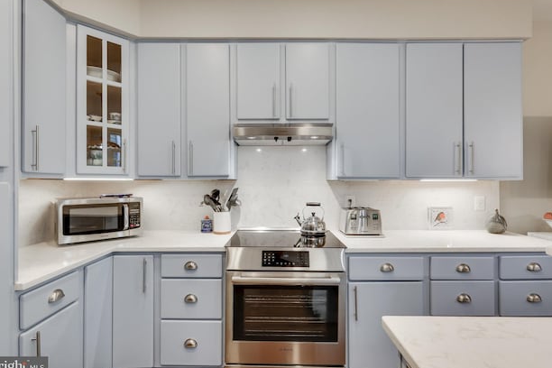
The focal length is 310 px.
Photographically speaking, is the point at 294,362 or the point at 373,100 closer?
the point at 294,362

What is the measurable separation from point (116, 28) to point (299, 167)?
1.65 metres

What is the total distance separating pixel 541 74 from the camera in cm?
255

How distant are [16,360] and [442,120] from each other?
2739 mm

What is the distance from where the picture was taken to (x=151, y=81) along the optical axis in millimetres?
2226

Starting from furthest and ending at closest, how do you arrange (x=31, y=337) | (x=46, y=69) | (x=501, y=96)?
1. (x=501, y=96)
2. (x=46, y=69)
3. (x=31, y=337)

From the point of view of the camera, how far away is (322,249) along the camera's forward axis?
191 centimetres

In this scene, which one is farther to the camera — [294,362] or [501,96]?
[501,96]

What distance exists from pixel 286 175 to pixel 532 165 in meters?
2.02

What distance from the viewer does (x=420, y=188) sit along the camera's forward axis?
8.44 feet

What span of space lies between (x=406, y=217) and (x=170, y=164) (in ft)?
6.34

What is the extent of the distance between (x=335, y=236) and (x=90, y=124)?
6.09 feet

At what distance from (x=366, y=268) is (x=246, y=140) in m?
1.20

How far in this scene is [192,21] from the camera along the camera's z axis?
7.26 ft

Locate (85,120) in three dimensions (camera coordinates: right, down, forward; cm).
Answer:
(-125, -42, 200)

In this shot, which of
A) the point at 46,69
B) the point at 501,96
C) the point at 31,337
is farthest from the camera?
the point at 501,96

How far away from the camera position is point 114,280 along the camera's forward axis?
1.92 m

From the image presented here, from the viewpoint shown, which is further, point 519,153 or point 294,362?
point 519,153

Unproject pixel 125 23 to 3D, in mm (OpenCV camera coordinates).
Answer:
(-1041, -1110, 2130)

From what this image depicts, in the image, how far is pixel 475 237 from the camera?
7.40ft

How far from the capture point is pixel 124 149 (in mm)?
2178

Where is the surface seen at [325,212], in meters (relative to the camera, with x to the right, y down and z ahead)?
(0.41, 0.24, 2.57)

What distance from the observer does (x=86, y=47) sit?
2005mm
